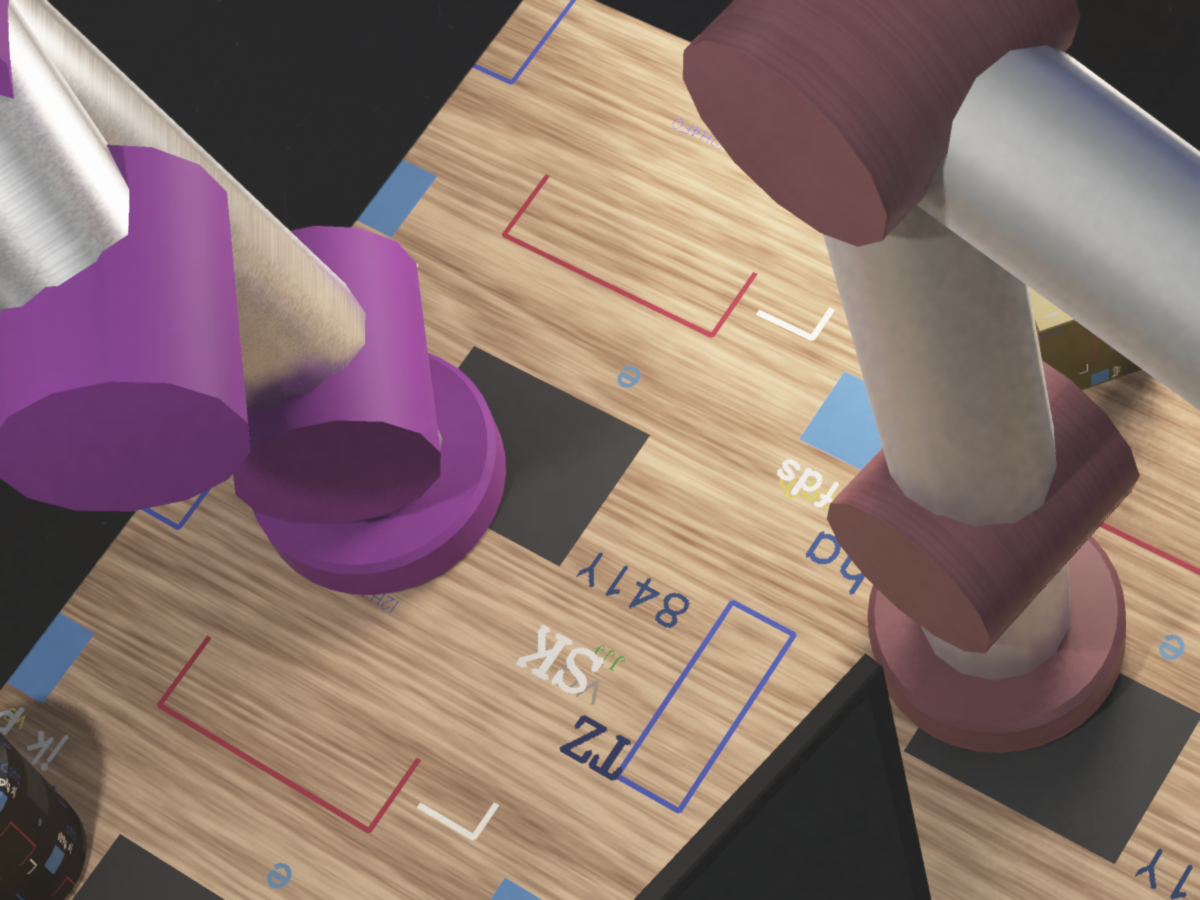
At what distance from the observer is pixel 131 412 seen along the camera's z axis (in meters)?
1.141

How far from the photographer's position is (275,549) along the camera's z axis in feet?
5.110

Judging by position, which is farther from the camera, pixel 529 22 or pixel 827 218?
pixel 529 22

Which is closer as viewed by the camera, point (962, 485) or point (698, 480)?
point (962, 485)

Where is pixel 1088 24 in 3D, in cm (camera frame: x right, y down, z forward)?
(47.4, -41.3, 270.0)

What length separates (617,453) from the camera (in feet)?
5.104

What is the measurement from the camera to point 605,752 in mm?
1473

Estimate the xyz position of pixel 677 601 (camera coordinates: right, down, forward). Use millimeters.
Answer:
(42, 82, 1507)

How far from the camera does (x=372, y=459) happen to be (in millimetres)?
1429

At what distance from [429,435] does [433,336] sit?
0.648 feet

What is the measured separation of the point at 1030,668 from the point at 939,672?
0.046m

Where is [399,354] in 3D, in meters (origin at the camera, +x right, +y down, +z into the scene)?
(-0.103, -0.049, 1.429)

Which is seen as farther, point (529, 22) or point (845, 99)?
point (529, 22)

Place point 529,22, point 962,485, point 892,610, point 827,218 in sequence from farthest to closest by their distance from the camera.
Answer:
point 529,22, point 892,610, point 962,485, point 827,218

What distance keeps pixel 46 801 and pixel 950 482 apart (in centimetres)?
51.5

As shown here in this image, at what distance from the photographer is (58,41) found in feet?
3.908

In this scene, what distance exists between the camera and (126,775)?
4.972ft

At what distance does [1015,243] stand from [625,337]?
583mm

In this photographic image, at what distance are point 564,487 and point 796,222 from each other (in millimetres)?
209

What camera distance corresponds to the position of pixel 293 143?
2798 mm

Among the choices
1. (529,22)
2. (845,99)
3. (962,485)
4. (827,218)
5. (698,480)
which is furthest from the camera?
(529,22)

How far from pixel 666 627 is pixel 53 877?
35.0 cm

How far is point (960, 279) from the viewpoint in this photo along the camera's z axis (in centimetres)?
110.3
